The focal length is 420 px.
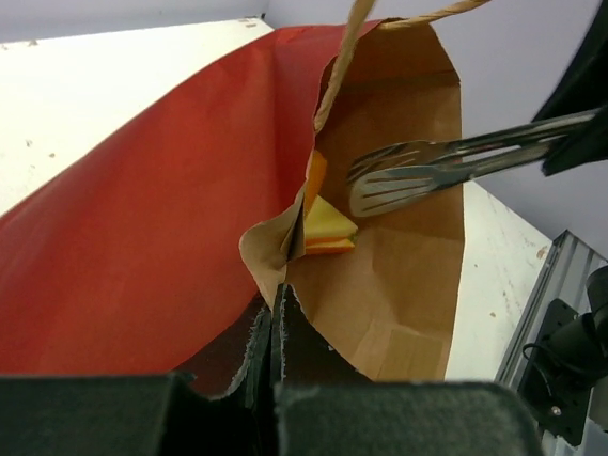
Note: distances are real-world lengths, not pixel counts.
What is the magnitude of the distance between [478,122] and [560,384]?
0.45 meters

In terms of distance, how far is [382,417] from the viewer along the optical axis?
1.26 inches

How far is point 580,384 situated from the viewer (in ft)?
1.48

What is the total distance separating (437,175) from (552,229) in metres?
0.56

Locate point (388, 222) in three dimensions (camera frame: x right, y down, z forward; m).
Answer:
(0.064, -0.004, 0.315)

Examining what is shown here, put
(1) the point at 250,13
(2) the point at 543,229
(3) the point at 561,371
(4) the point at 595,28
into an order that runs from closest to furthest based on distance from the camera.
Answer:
(4) the point at 595,28 → (3) the point at 561,371 → (2) the point at 543,229 → (1) the point at 250,13

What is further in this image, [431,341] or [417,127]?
[431,341]

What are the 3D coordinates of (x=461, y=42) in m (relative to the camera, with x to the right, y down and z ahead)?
(0.261, -0.309, 0.682)

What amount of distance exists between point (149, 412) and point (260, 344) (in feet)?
0.20

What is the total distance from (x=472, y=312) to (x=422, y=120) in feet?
1.07

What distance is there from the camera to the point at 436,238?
1.003 feet

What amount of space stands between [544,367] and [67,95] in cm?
63.7

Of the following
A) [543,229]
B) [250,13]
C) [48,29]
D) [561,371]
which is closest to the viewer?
[561,371]

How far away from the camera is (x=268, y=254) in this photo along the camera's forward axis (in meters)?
0.13

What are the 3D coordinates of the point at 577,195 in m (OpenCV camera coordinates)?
(0.447, -0.052, 0.671)

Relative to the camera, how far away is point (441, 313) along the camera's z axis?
0.31 meters

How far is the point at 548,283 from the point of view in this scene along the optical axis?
586 millimetres

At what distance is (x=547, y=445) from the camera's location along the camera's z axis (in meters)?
0.41

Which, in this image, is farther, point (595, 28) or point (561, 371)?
point (561, 371)

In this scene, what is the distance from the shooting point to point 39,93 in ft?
1.59

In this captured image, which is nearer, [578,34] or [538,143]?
[538,143]

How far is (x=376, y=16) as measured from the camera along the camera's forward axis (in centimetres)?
75.1

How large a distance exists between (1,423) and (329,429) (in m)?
0.03
